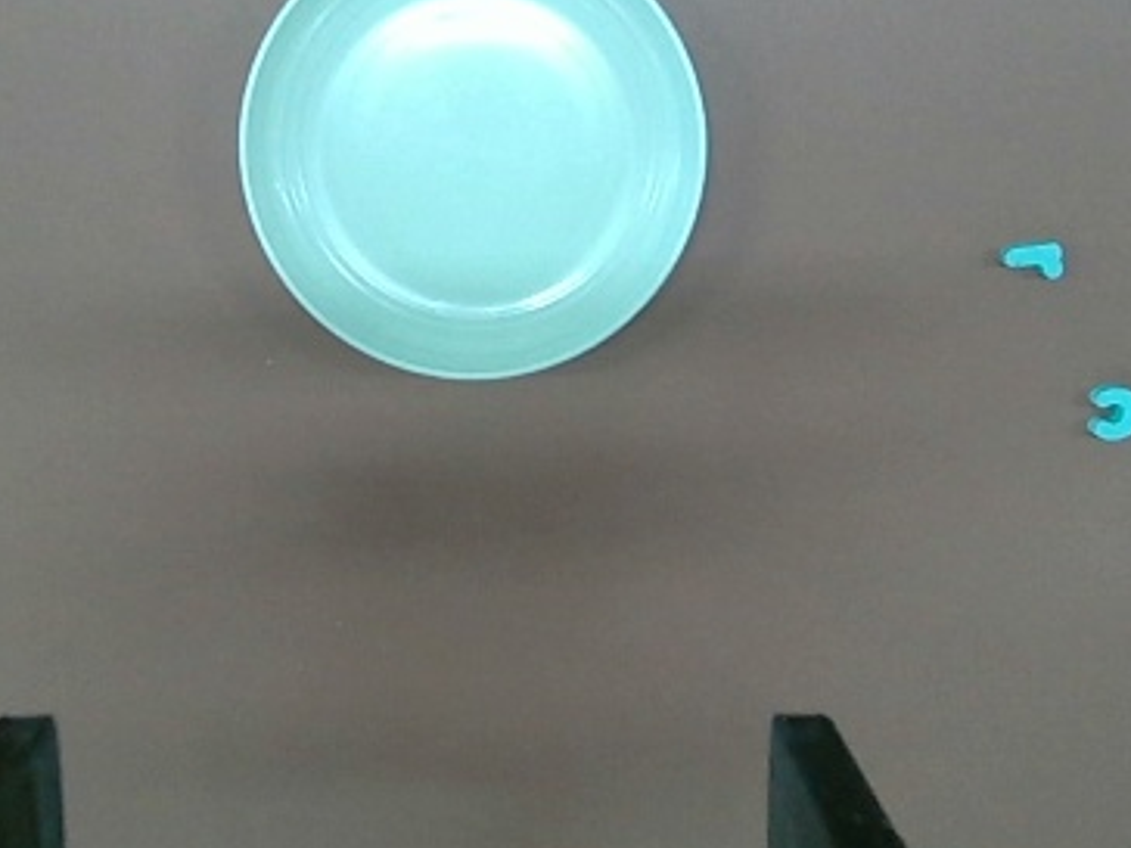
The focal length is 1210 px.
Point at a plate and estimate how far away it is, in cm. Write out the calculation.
Location: (473, 116)
Opposite edges: (240, 145), (706, 145)
Span in pixels = 706 - 240 = 466 px
True span ~ 19.8 cm
Depth = focal length * true span / span in pixels = 1210 * 19.8 / 466 = 51.4 cm
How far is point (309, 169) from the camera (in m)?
0.53
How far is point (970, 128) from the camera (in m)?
0.53
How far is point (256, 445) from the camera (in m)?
0.56
